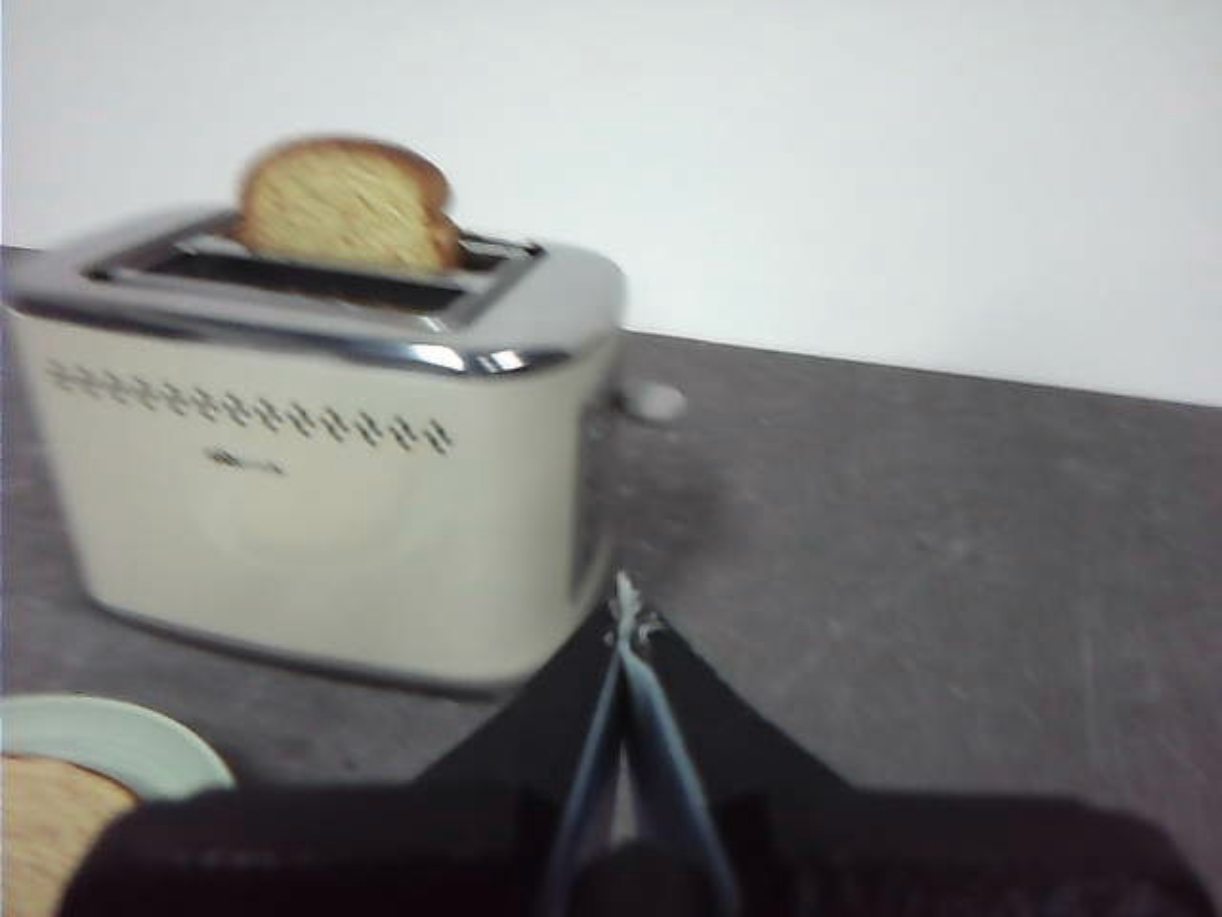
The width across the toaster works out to 23.1 cm.
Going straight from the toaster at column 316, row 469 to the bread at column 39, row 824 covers 15.8 cm.
